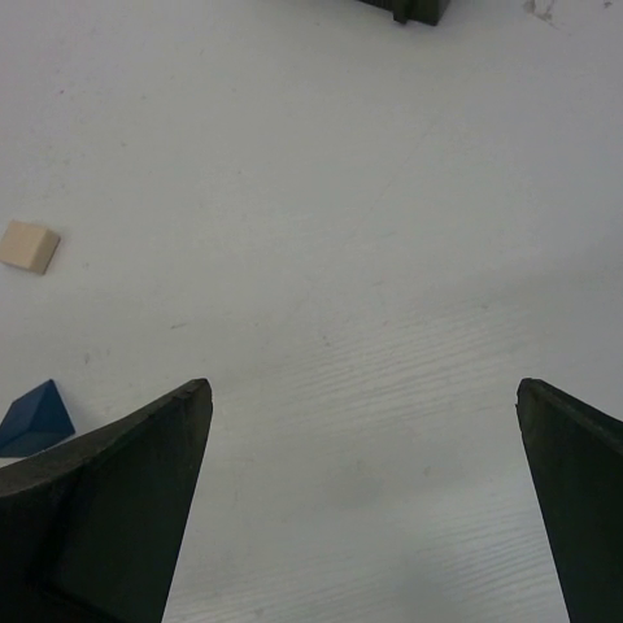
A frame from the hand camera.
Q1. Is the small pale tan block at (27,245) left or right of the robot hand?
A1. left

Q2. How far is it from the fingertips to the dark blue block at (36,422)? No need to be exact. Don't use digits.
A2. twenty-four centimetres

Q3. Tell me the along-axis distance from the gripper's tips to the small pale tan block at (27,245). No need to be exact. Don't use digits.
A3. seventeen centimetres

